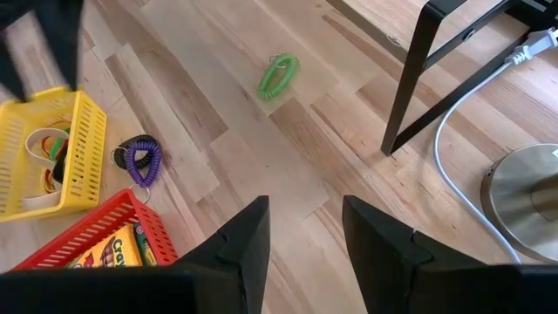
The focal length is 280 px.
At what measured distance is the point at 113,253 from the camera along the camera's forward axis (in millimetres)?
268

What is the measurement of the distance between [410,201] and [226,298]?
0.837 feet

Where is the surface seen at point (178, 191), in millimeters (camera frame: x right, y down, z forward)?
(-121, 39, 323)

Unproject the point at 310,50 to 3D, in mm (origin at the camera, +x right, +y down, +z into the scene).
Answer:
(32, -132, 348)

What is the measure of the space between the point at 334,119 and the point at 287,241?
5.45 inches

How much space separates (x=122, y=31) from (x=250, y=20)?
208mm

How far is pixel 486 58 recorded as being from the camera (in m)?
0.298

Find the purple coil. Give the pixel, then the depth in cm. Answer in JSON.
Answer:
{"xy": [139, 160], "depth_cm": 33.5}

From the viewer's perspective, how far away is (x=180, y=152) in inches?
13.37

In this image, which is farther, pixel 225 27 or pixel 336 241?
pixel 225 27

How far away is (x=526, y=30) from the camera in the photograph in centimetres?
29.7

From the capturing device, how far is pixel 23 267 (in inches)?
10.46

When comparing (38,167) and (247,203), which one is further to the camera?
(38,167)

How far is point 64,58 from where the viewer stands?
0.191m

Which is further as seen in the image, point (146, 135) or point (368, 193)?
point (146, 135)

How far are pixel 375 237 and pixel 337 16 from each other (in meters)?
0.347

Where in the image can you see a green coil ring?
[278,76]

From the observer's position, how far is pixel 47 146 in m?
0.369

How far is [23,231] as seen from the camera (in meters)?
0.345
